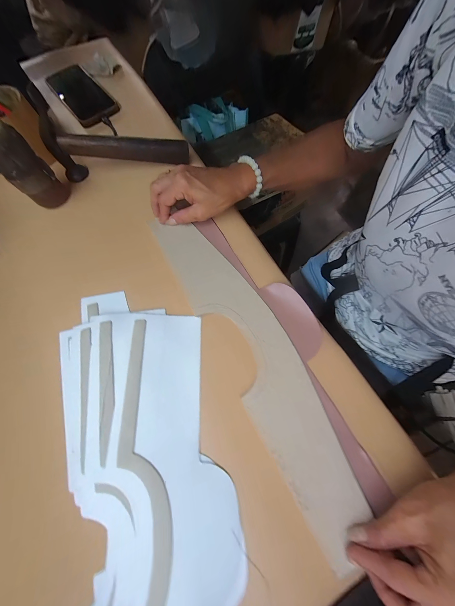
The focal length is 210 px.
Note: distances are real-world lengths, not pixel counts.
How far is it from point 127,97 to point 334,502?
2.295 ft

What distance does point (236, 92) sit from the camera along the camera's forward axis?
114.6cm

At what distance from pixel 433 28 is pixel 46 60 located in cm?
64.8

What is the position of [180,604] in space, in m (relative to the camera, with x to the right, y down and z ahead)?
(-0.039, 0.249, 0.172)

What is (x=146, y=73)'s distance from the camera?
1.803 feet

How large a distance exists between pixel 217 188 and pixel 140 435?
0.294m

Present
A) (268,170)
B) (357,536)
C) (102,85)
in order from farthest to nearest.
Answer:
(102,85) → (268,170) → (357,536)

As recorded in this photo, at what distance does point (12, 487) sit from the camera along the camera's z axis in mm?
542

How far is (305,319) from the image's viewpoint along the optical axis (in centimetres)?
25.4

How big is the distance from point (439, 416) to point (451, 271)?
690 millimetres

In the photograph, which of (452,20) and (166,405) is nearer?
(452,20)

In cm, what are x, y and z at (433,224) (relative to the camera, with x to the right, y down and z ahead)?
(16.1, -6.2, 16.3)

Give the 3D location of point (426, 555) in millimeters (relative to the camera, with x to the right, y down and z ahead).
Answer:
(146, 185, 153)

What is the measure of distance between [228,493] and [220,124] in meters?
0.811

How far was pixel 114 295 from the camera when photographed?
0.274m

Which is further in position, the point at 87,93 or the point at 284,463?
the point at 87,93

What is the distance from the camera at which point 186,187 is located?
0.830 ft

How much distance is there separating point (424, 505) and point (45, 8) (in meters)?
1.622

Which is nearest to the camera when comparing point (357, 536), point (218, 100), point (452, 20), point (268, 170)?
point (452, 20)

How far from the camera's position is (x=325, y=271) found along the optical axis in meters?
0.378

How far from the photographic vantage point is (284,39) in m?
1.077

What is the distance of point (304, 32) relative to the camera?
3.668 feet
